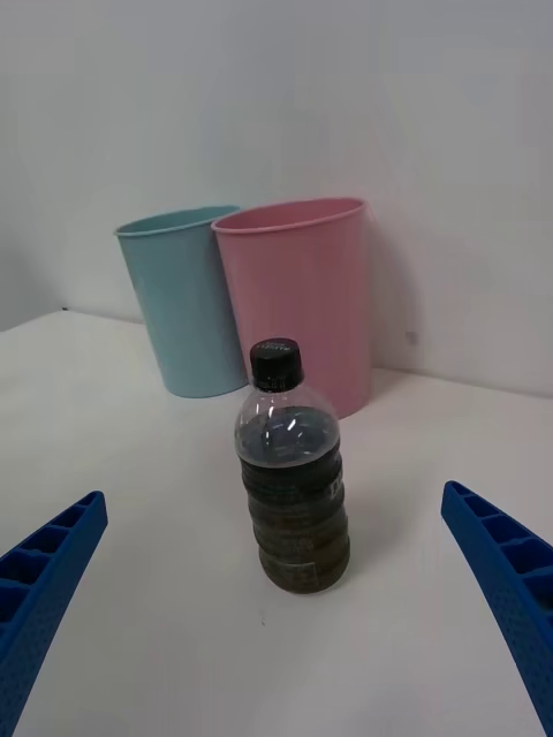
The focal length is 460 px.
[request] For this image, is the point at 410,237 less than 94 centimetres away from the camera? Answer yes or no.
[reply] Yes.
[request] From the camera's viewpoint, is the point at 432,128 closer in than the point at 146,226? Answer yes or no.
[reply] Yes.
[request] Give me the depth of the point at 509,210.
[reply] The point at 509,210 sits 44 centimetres from the camera.
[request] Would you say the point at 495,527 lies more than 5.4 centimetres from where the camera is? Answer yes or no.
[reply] Yes.
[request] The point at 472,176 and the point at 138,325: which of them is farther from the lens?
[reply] Comparing the point at 138,325 and the point at 472,176, the more distant object is the point at 138,325.
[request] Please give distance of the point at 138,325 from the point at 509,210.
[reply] The vector from the point at 138,325 to the point at 509,210 has a length of 68 centimetres.
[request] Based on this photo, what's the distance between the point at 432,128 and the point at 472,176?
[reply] From the point at 432,128 to the point at 472,176 it is 6 centimetres.
